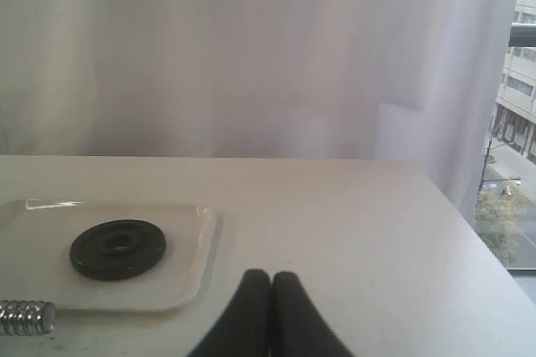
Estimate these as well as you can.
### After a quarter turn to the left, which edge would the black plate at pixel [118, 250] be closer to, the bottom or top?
Bottom.

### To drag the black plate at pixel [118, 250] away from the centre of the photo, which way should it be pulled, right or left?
Left.

